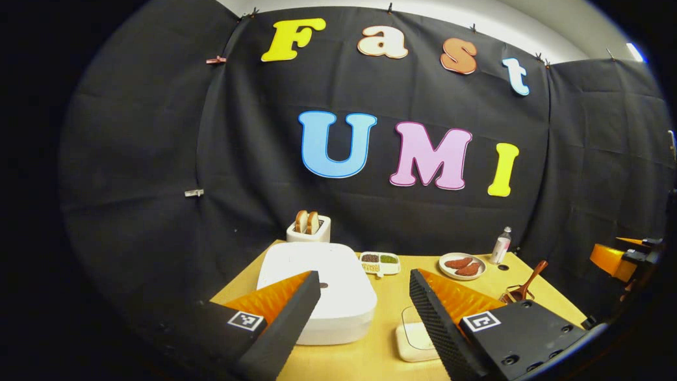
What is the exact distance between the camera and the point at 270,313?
8.7cm

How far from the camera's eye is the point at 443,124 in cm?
73.8

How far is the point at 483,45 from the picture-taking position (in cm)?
58.1

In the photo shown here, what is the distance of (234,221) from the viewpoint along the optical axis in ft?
3.04

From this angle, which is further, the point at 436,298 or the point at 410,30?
the point at 410,30

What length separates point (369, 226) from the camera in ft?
2.91

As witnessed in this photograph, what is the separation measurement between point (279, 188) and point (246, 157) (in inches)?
8.72

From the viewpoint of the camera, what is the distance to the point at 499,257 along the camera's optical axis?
0.62 meters

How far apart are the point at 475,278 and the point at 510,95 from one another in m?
0.95

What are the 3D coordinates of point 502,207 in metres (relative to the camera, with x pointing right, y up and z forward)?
(0.795, -0.114, 0.782)

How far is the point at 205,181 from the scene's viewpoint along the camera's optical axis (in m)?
0.83

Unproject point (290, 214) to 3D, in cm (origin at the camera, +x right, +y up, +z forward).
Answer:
(-21.6, -12.5, 91.2)

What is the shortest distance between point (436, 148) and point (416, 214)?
33.1 cm

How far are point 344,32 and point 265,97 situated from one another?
51.3 centimetres

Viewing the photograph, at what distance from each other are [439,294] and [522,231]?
118.9cm

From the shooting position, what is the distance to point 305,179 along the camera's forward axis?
2.898ft

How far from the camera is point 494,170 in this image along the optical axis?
0.75 metres

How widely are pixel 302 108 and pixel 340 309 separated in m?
0.82

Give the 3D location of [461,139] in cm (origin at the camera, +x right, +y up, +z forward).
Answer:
(51.7, 24.1, 74.1)

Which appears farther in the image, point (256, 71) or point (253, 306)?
point (256, 71)
